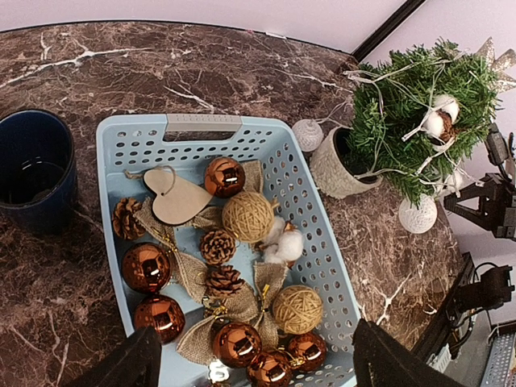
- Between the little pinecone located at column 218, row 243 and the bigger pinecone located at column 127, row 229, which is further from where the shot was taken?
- the little pinecone
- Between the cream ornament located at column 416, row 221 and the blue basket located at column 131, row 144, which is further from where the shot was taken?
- the cream ornament
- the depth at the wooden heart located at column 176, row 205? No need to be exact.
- about 27 centimetres
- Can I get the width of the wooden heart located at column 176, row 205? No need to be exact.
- about 6 centimetres
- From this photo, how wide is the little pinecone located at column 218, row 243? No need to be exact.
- about 3 centimetres
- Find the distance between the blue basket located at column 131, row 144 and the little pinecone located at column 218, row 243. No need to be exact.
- about 13 centimetres
